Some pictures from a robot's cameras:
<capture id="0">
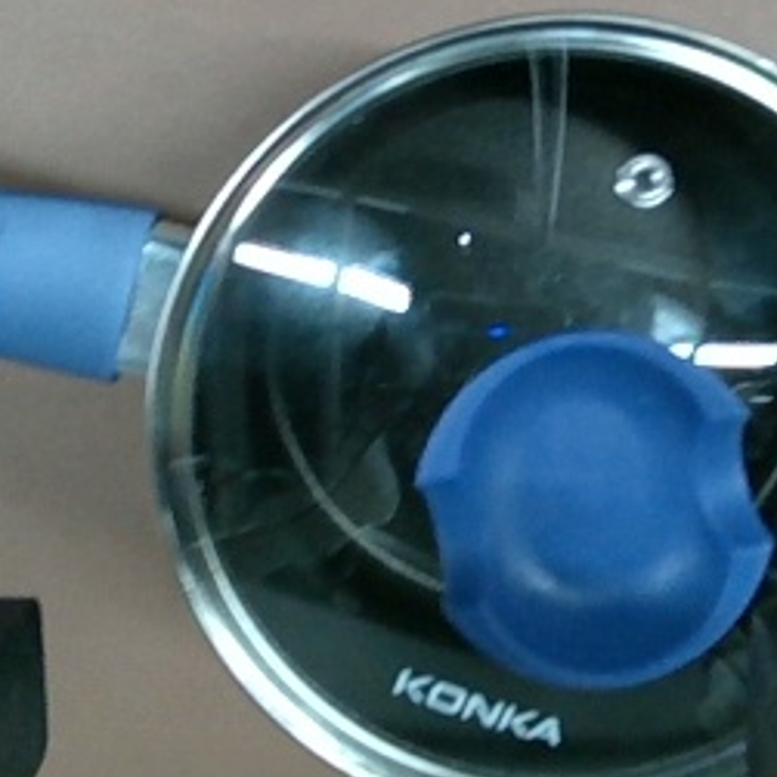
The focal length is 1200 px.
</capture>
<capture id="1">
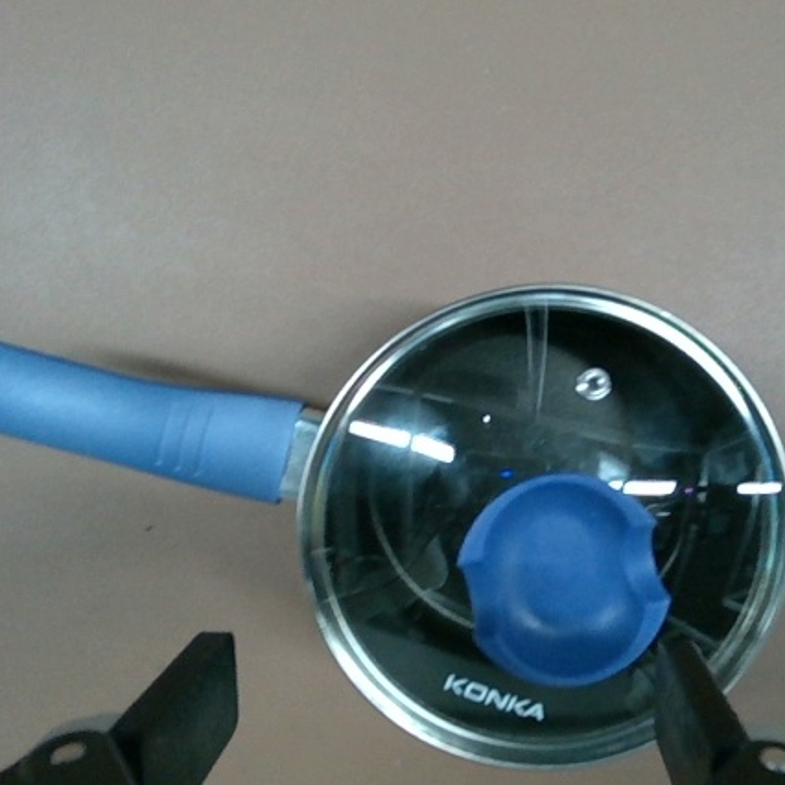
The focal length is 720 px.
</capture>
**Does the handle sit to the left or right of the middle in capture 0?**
Left.

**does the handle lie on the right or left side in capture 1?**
Left.

